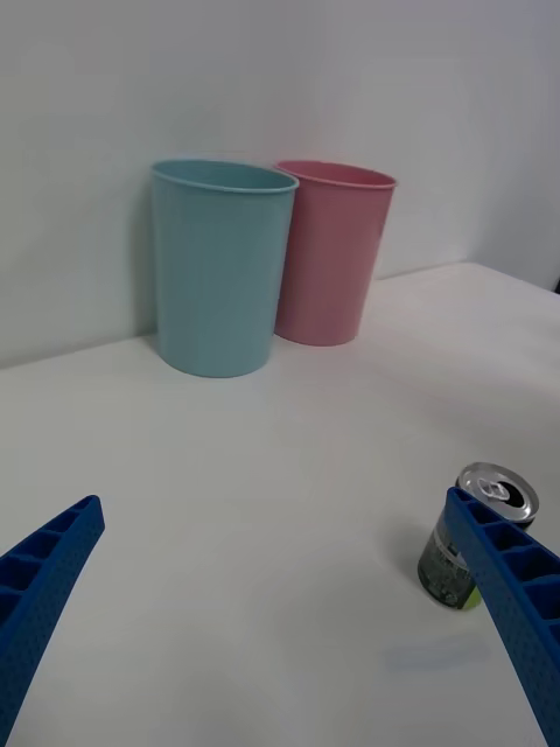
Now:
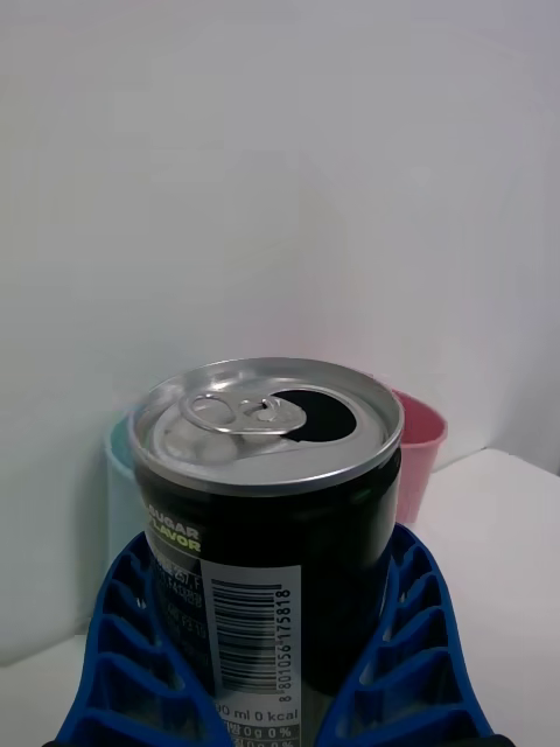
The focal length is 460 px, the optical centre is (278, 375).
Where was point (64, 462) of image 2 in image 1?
[120, 199]
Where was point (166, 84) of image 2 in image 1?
out of view
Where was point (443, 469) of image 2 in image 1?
[422, 271]
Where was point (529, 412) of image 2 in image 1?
[508, 231]
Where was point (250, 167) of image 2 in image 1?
out of view
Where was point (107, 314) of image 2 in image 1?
[141, 79]
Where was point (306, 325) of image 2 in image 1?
[293, 108]
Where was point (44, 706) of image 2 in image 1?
[123, 362]
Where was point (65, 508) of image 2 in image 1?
[122, 236]
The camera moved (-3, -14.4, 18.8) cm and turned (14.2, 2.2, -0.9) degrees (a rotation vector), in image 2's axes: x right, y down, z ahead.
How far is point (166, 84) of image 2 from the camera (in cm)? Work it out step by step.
Match in image 1: out of view, so can't triangulate
Estimated depth ≈ 32.6 cm
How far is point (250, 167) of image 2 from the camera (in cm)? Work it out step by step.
Match in image 1: out of view, so can't triangulate
Estimated depth ≈ 38.9 cm
